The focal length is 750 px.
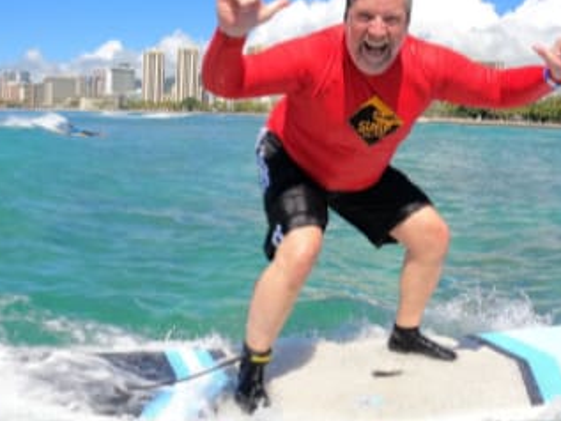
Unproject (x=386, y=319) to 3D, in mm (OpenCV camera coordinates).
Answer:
(969, 977, 6827)

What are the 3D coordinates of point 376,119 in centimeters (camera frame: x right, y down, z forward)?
(49, -47, 381)

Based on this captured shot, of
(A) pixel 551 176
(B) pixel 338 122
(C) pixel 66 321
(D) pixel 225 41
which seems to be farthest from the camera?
(A) pixel 551 176

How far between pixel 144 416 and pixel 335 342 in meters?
1.38

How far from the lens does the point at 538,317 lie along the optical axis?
679cm

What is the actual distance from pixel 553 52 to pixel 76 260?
634 cm

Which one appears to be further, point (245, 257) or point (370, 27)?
point (245, 257)

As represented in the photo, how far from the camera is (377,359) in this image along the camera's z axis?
447 cm

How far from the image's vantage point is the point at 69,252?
924 cm

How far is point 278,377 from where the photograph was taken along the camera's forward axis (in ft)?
13.9

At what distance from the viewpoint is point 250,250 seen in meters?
9.72

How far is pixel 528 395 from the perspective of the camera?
13.7ft

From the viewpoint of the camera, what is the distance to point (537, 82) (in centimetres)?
391

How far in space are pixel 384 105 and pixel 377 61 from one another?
0.95 feet

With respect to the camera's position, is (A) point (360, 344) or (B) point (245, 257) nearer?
(A) point (360, 344)

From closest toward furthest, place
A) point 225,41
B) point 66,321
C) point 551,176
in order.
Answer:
1. point 225,41
2. point 66,321
3. point 551,176

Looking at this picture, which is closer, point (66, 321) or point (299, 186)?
point (299, 186)

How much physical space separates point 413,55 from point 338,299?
12.8 ft

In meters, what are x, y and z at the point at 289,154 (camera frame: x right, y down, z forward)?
(0.05, -0.31, 4.13)

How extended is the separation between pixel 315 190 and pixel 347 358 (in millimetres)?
1124

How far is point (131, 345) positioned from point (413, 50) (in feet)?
9.42

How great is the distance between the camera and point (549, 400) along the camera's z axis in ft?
13.6

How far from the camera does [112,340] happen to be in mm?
5964
